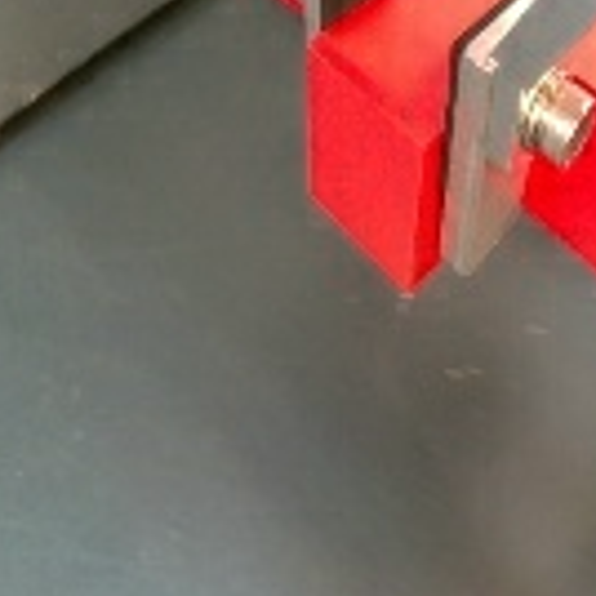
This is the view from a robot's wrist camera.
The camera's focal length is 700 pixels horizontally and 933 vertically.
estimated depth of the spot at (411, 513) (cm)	19.6
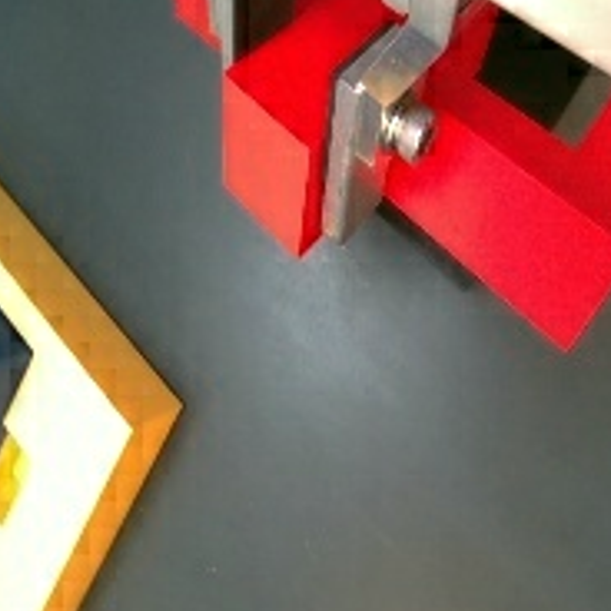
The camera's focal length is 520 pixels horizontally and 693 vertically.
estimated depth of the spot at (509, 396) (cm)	24.7
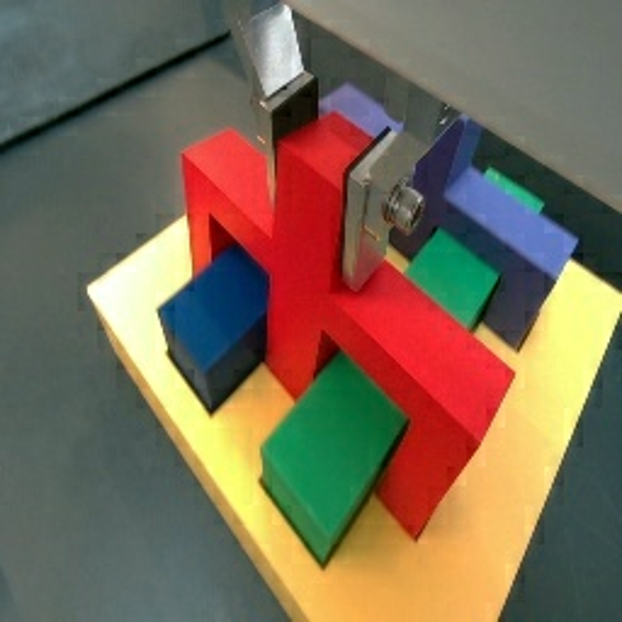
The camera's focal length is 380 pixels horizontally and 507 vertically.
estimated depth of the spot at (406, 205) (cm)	11.1
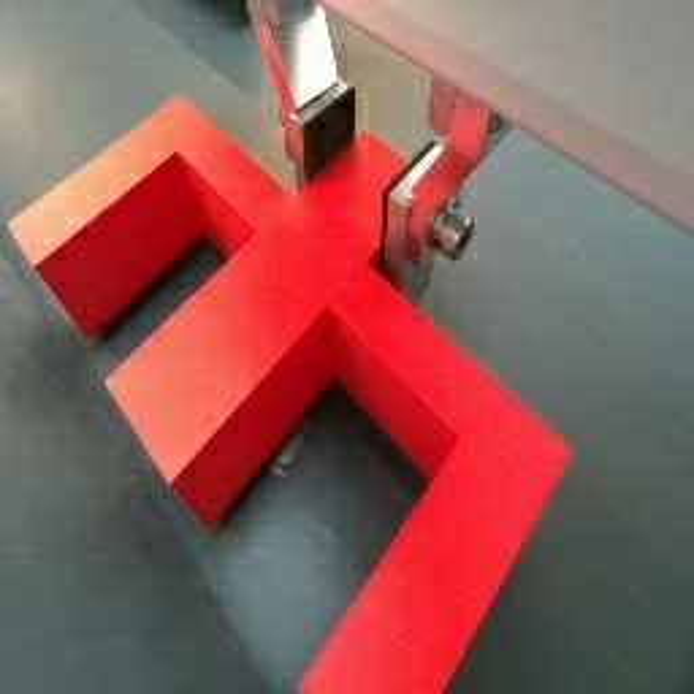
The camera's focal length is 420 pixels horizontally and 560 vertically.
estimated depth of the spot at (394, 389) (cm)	12.3
